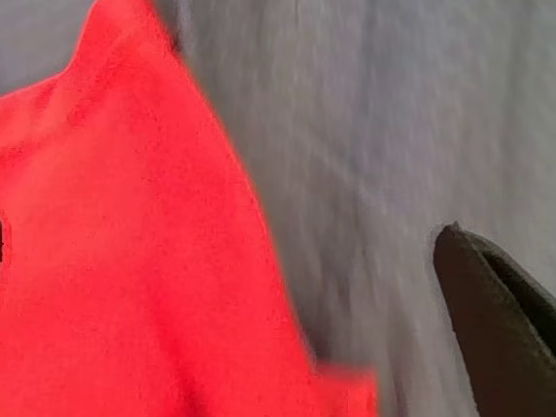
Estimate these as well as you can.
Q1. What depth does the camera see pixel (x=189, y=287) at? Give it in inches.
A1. 7.9 in from the camera.

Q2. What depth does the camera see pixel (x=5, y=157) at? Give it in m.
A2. Roughly 0.216 m.

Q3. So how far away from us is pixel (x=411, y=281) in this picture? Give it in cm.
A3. That's 21.4 cm.

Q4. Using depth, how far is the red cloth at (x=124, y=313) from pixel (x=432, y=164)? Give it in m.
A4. ~0.112 m

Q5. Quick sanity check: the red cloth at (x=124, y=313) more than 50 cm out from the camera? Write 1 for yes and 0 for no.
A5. 0

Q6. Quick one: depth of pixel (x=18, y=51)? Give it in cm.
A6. That's 22.6 cm.

